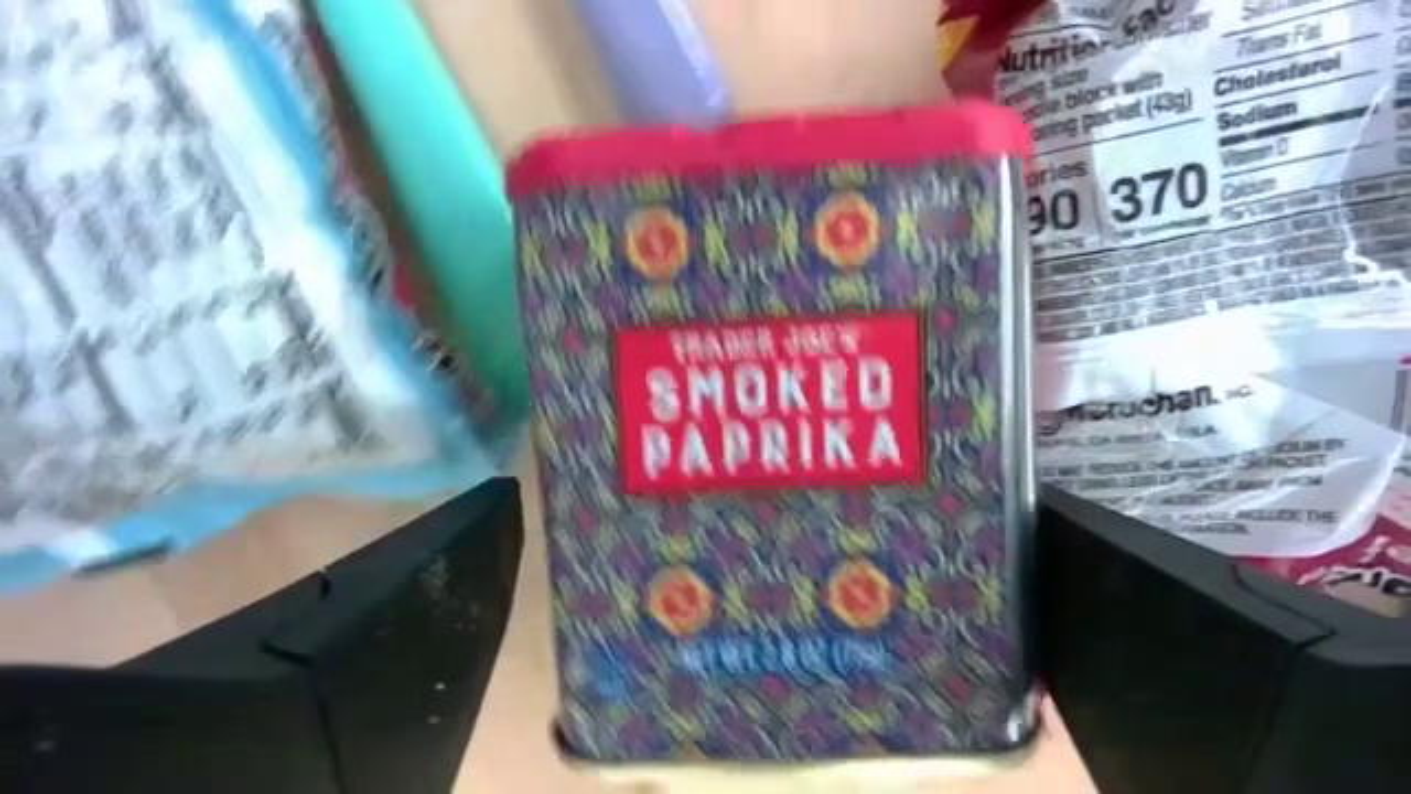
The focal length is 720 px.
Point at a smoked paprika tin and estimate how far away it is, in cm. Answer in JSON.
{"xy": [777, 263], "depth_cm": 8.1}
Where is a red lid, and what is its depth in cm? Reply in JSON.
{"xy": [977, 131], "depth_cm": 7.8}
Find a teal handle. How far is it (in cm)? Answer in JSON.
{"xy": [433, 146], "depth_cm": 12.2}
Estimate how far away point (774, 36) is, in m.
0.128
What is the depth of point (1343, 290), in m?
0.094
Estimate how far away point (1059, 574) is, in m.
0.088
